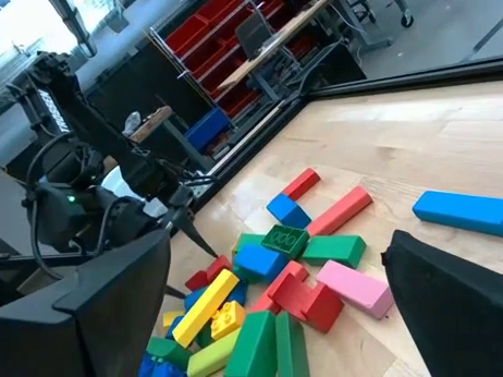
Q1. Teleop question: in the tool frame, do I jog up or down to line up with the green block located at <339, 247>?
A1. down

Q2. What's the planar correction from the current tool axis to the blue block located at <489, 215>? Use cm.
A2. right 16.1 cm / down 5.3 cm

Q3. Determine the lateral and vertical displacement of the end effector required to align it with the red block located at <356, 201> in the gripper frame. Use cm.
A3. right 10.4 cm / down 9.4 cm

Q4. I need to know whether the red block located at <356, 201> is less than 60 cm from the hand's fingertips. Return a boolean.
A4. true

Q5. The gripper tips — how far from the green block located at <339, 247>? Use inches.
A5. 9.4 in

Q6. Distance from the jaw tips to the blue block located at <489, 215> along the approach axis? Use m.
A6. 0.130 m

